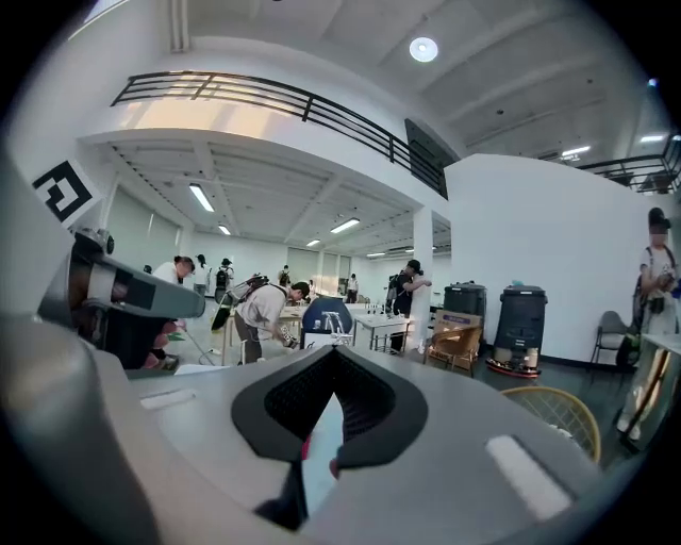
1. Given point x=482, y=223 and point x=451, y=332, return the one farther from the camera.
point x=482, y=223
2. Guess how far point x=479, y=232 is from the lens. (in meters) Digits only.
2.11
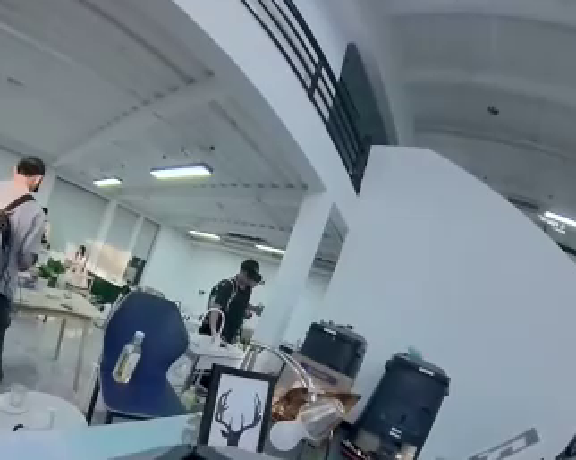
3. Given point x=335, y=106 and point x=358, y=358, return the one farther from the camera.
point x=335, y=106
4. Guess how far point x=364, y=174 is from the lens. (in meters) Digits only.
3.79
